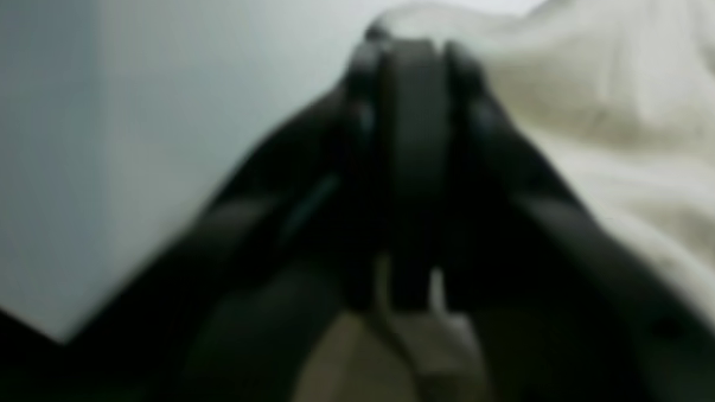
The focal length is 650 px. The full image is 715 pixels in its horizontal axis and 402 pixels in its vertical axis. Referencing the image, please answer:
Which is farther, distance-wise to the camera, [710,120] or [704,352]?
[710,120]

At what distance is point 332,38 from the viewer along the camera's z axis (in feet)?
0.707

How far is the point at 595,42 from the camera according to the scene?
8.09 inches

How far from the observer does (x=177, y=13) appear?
0.210m

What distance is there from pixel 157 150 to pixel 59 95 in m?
0.034

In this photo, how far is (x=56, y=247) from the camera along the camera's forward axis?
21.0 cm

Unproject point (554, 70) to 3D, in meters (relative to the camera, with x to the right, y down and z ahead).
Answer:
(0.065, -0.043, 0.204)

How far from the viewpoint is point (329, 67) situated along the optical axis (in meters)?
0.216

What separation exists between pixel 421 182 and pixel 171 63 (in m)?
0.140

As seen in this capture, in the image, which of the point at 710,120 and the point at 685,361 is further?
the point at 710,120

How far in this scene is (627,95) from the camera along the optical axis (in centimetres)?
20.8

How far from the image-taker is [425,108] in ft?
0.321

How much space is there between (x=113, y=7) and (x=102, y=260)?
8.1 centimetres

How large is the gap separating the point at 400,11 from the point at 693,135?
11.1cm

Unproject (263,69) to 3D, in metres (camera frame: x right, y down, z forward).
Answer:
(-0.031, -0.044, 0.214)

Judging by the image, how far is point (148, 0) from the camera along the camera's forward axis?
0.209 m

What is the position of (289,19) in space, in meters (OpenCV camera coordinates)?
(-0.023, -0.062, 0.214)

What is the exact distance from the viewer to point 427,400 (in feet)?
0.736

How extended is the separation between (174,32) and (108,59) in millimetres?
22

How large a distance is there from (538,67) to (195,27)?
0.114 m
